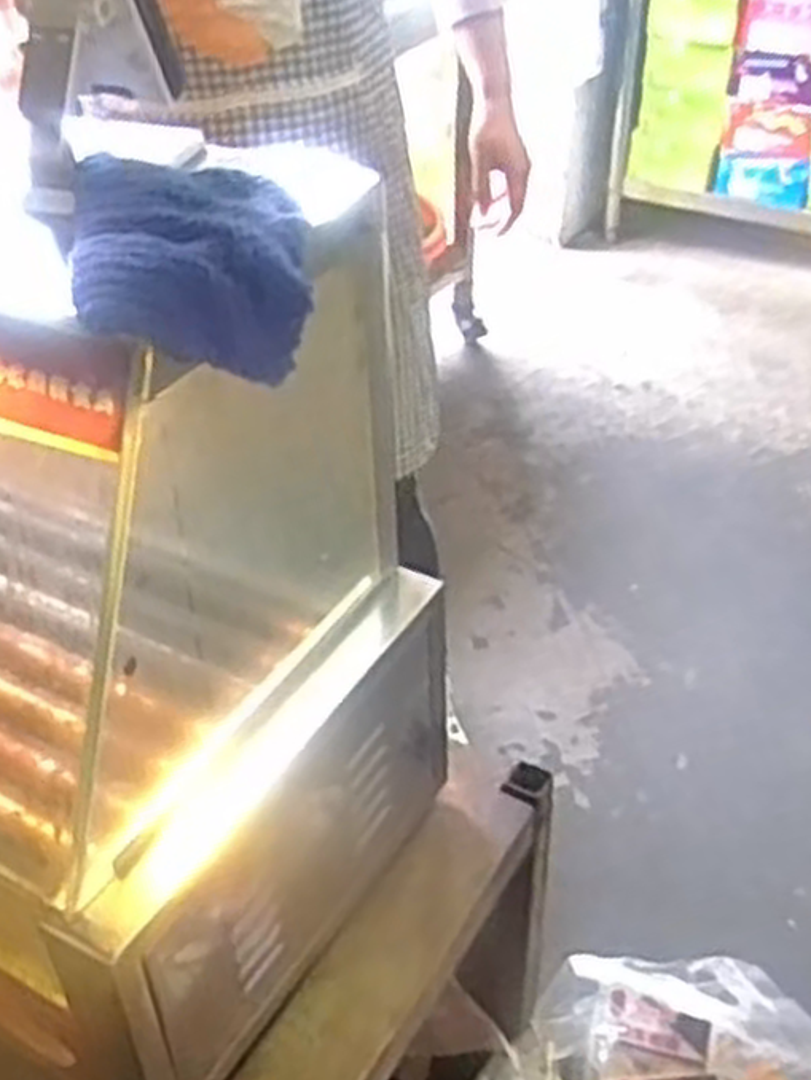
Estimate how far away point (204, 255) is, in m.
0.557
